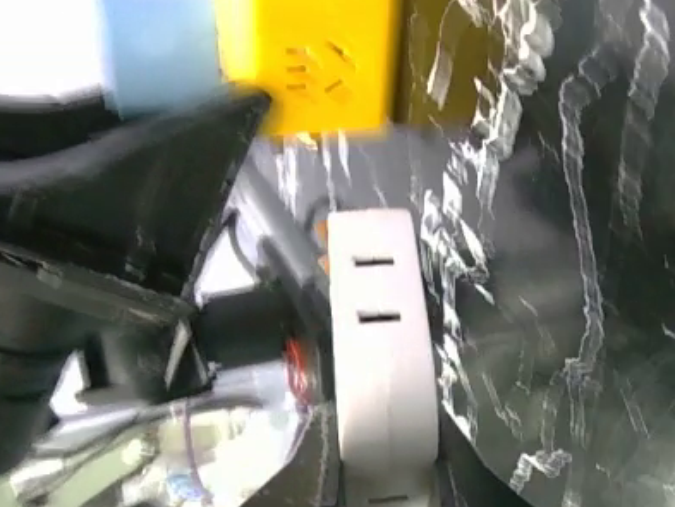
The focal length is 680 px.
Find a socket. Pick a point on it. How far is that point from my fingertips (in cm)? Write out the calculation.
Where the fingertips would meet: at (392, 425), depth ≈ 14.9 cm
Socket: at (308, 12), depth ≈ 22.1 cm
Forward = object depth − fingertip depth = 22.1 − 14.9 = 7.2 cm
Right of the fingertips ≈ -2.9 cm
Down from the fingertips ≈ -12.6 cm
Distance = √(forward² + right² + down²) = √(7.2² + (-2.9)² + (-12.6)²) = 14.8 cm
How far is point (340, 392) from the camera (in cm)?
11.0
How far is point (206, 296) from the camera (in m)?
0.50
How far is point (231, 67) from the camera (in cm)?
23.4
